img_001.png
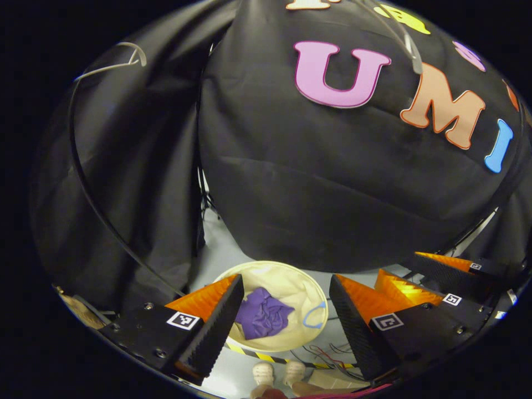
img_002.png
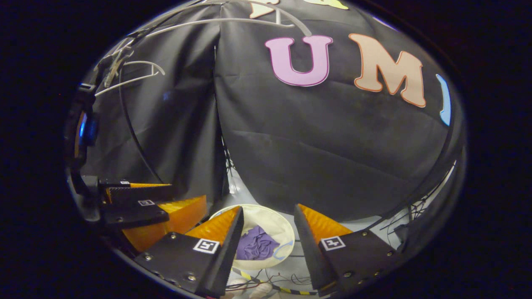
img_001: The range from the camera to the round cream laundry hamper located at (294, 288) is 17.6in.
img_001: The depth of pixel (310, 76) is 16.9in.
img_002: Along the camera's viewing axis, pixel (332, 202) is 27.1in out.
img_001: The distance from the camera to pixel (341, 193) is 24.0in.
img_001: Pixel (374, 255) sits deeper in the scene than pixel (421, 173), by 9.8in.
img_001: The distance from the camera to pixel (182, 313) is 3.0in.
